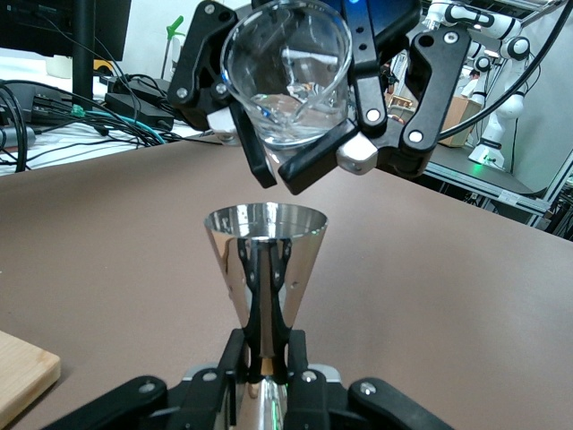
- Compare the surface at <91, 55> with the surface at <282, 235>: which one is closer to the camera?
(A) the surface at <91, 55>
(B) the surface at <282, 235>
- (B)
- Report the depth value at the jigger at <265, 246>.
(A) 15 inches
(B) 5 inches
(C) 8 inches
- (B)
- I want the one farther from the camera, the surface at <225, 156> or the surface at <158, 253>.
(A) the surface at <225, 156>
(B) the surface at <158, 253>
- (A)
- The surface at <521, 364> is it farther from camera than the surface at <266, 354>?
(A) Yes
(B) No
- (A)
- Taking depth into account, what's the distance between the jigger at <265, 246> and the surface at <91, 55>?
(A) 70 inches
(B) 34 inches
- (B)
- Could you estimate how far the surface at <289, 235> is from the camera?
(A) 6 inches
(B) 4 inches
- (A)
